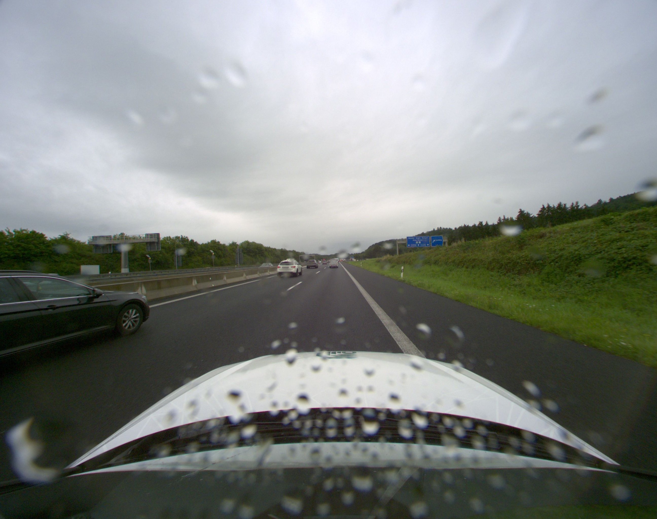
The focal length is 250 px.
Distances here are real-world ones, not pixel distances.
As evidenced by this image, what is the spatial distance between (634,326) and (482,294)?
4.28 metres

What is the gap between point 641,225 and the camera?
8.88 metres

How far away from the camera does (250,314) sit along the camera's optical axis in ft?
23.9

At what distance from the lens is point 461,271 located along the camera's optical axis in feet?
54.5

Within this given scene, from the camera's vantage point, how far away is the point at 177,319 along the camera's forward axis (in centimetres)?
653

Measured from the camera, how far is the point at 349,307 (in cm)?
801

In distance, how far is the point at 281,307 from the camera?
26.9 ft

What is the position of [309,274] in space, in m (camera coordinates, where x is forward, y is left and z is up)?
(27.21, 2.59, -1.82)

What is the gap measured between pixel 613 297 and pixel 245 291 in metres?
13.6

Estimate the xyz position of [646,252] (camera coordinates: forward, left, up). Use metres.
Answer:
(7.22, -9.20, 0.18)

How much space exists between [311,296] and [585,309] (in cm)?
853

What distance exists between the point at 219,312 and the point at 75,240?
7864 centimetres

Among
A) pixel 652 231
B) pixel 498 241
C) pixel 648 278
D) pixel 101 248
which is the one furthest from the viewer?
pixel 101 248

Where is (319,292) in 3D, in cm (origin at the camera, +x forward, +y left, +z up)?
(1196, 64, -164)

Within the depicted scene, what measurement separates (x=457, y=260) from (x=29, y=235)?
7987 centimetres

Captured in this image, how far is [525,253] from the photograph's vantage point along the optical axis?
38.5 ft

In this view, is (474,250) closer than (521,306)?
No

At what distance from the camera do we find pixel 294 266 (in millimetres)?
22787

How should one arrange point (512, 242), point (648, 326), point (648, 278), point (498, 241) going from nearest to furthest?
point (648, 326)
point (648, 278)
point (512, 242)
point (498, 241)

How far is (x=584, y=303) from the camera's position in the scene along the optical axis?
22.8 feet

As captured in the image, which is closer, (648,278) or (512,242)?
(648,278)

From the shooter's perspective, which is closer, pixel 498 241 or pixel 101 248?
pixel 498 241

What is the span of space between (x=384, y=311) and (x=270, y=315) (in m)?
3.30
